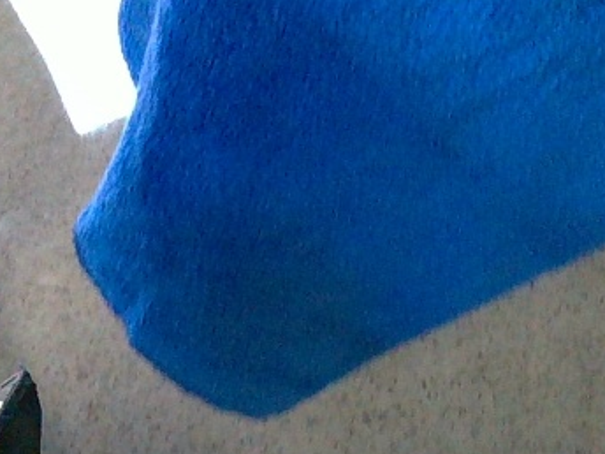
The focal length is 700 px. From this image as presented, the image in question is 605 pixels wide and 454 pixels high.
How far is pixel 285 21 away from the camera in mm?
126

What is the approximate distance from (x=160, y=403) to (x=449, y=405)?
15.1cm

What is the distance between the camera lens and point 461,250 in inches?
6.64

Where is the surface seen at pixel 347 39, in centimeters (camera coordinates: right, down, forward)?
(0.8, -3.4, 12.8)

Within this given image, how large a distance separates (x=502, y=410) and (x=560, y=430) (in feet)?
0.085

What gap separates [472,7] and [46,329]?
1.236 feet

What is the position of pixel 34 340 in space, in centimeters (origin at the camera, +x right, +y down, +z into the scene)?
(-16.8, 7.1, 42.8)

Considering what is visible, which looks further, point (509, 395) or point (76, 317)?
point (76, 317)

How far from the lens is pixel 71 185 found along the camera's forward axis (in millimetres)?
536

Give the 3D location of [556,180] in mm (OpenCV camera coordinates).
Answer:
(55, -10, 155)

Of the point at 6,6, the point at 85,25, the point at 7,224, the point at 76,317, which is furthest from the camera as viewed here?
the point at 6,6

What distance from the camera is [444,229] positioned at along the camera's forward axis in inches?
6.42

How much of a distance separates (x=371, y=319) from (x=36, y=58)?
24.95 inches

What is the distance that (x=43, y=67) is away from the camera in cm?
68.8

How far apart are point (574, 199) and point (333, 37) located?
69 mm

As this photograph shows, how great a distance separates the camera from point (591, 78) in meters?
0.136

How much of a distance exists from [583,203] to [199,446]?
0.818 feet

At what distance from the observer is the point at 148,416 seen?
0.369m

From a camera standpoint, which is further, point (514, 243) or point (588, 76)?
point (514, 243)

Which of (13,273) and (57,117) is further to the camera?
(57,117)

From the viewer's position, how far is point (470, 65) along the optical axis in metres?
0.131

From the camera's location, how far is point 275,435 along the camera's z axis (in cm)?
34.5

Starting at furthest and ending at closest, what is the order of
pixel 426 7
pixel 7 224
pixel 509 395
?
pixel 7 224 > pixel 509 395 > pixel 426 7
